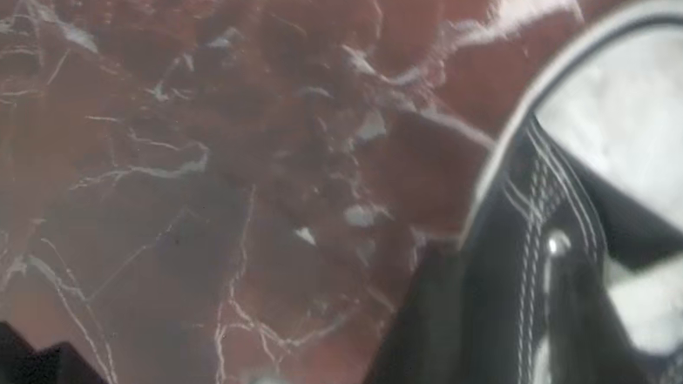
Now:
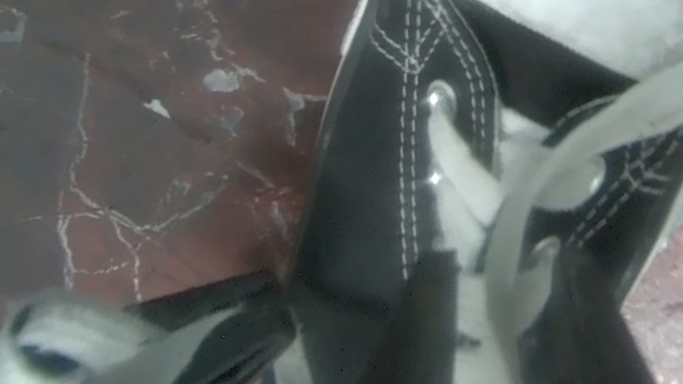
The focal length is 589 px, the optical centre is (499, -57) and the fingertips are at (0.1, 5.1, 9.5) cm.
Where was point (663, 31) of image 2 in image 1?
out of view
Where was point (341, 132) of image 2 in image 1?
[475, 268]
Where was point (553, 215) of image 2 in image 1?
[647, 358]
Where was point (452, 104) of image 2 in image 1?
[568, 253]
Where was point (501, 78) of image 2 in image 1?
[609, 236]
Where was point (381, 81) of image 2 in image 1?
[510, 227]
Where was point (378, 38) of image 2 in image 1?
[510, 192]
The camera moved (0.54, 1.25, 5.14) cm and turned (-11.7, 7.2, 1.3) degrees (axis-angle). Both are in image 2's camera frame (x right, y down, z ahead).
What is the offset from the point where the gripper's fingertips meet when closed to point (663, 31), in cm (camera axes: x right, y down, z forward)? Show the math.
Match in image 1: out of view, so can't triangulate
Depth ≈ 11.1 cm
Right of the camera = (x − centre x) × depth / focal length = (663 − 499) × 11.1 / 589 = 3.1 cm
Down from the camera = (y − centre y) × depth / focal length = (31 − (-57)) × 11.1 / 589 = 1.7 cm
From the fingertips = (right, down, depth) − fingertips = (3.1, 1.7, 11.1) − (0.1, 5.1, 9.5) = (3.0, -3.4, 1.6) cm
Would closing now pinch that exact spot? no
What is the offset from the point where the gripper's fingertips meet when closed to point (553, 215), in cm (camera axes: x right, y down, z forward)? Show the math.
Match in image 1: (647, 358)
Lens distortion: small, but non-square pixels can throw off triangulation
Depth ≈ 11.2 cm
Right of the camera ≈ 1.0 cm
Down from the camera ≈ 4.8 cm
From the fingertips = (right, down, depth) − fingertips = (1.0, 4.8, 11.2) − (0.1, 5.1, 9.5) = (0.9, -0.3, 1.7) cm
Would closing now pinch that exact spot? no
